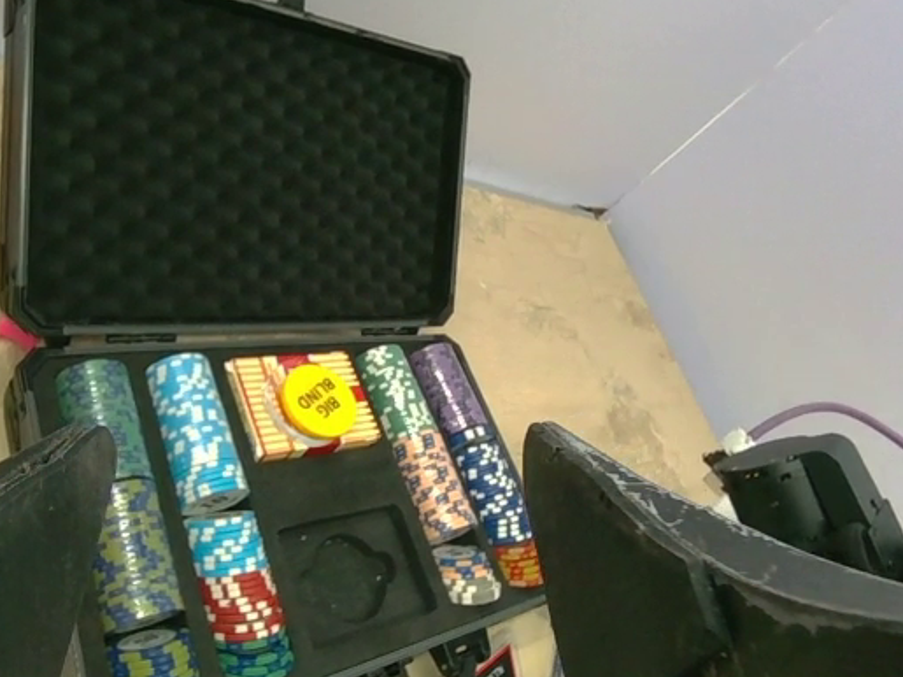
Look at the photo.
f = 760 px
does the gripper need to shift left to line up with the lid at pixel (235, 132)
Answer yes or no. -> yes
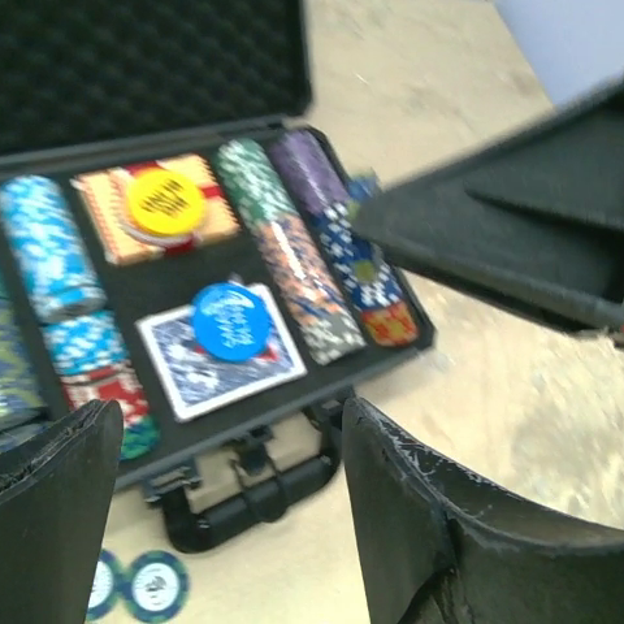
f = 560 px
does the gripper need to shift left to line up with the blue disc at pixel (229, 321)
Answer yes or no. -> yes
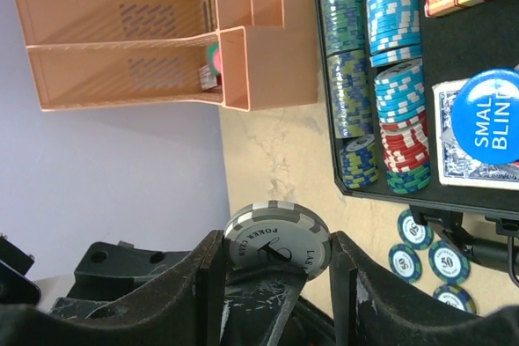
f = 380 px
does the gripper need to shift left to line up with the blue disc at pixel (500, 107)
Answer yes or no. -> no
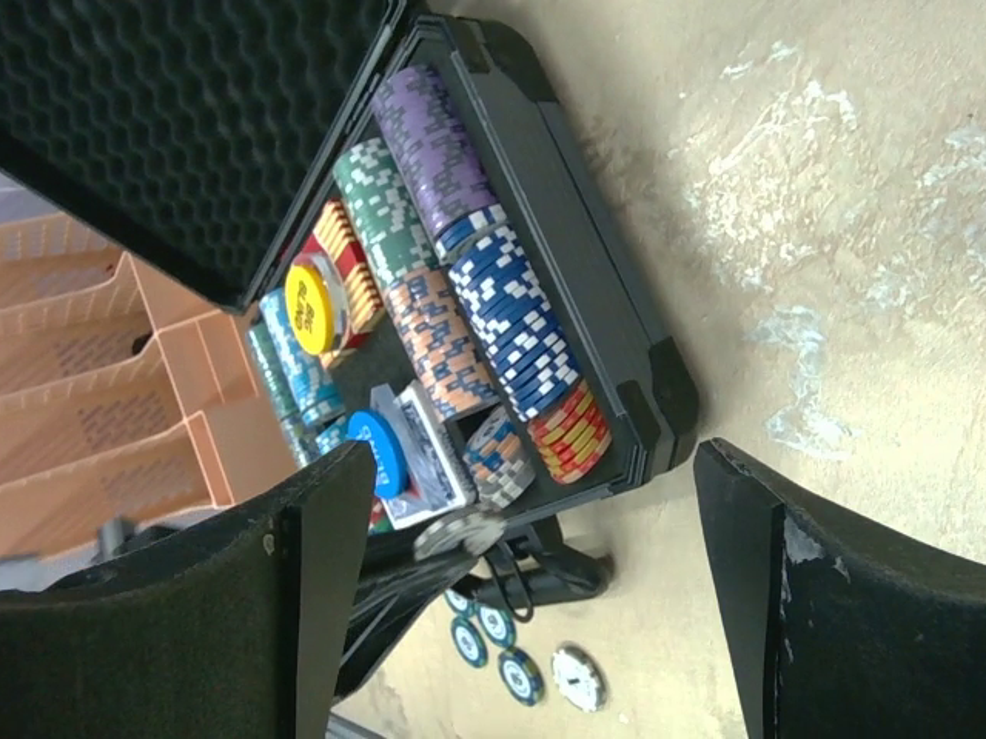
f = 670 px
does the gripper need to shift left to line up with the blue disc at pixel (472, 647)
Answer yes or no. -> yes
